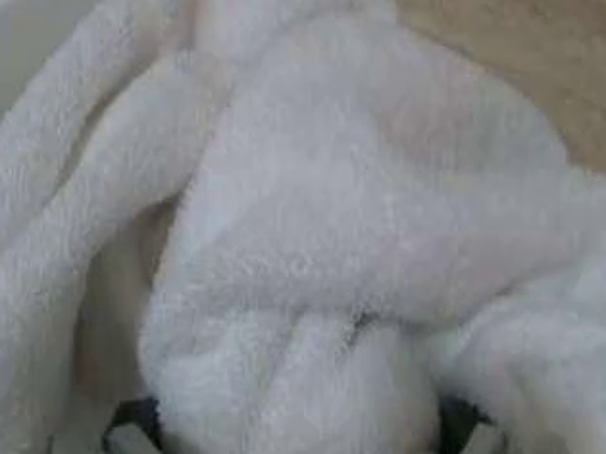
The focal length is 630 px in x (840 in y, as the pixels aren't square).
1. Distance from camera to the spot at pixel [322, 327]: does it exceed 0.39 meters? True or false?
False
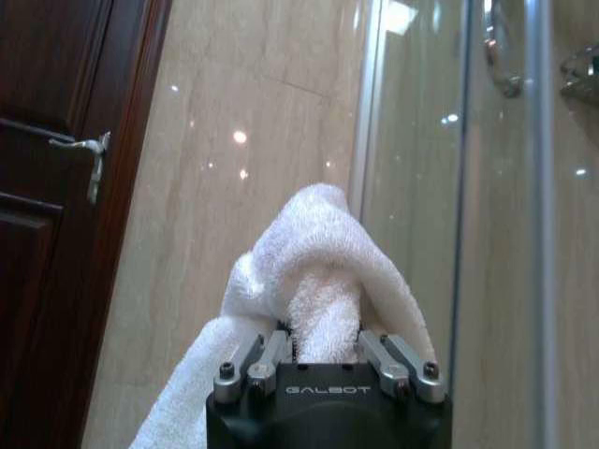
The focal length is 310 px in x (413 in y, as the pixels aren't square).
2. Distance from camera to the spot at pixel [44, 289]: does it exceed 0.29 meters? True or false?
True
